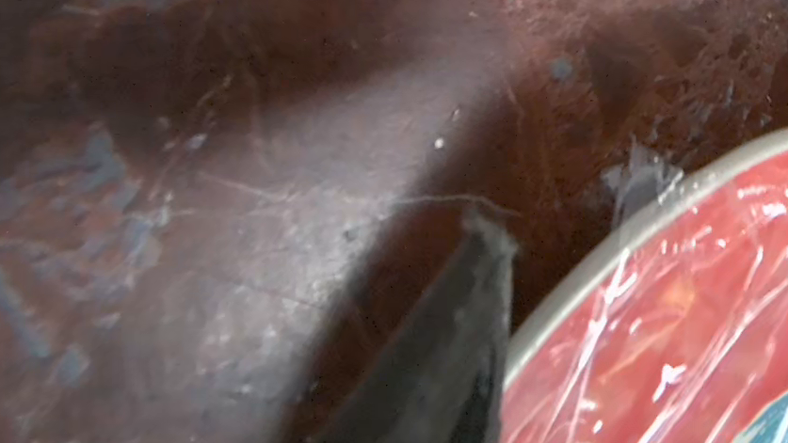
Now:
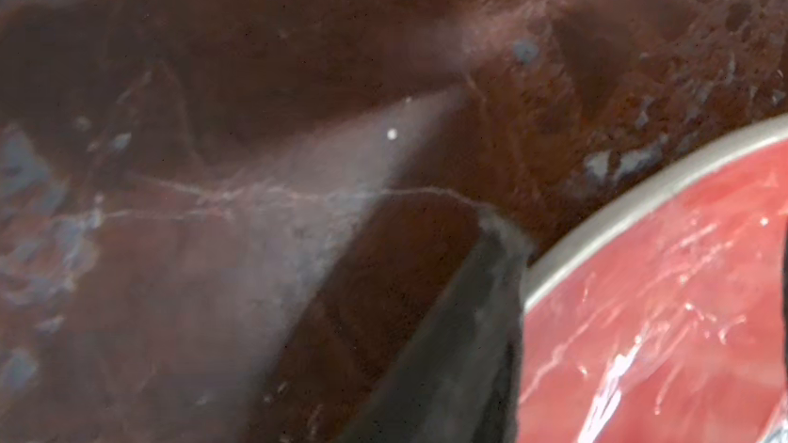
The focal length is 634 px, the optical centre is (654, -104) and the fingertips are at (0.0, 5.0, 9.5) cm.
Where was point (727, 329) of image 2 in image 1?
[721, 333]
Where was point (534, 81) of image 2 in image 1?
[565, 98]
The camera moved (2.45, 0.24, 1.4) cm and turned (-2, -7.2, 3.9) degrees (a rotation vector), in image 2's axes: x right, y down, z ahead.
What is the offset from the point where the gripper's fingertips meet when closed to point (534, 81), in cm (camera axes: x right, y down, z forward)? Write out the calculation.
Same point in image 1: (565, 98)
Lens distortion: small
With the camera's turn undone = (565, 98) rotated by (2, 7.2, -3.9) degrees = (659, 75)
Disparity in x = 659 − 534 = 125 px
Pixels from centre = 659 − 654 = 5 px
Depth = (focal length × move right − pixels from centre × move ahead) ÷ disparity = (634 × 2.45 − 5 × 1.4) ÷ 125 = (1553.3 − 7) ÷ 125 = 1546.3 ÷ 125 = 12.4 cm
Right of the camera ≈ -2.3 cm
Down from the camera ≈ 3.4 cm
From the fingertips = (right, down, depth) − fingertips = (-2.3, 3.4, 12.4) − (0.0, 5.0, 9.5) = (-2.3, -1.6, 2.9) cm
Between the fingers? no
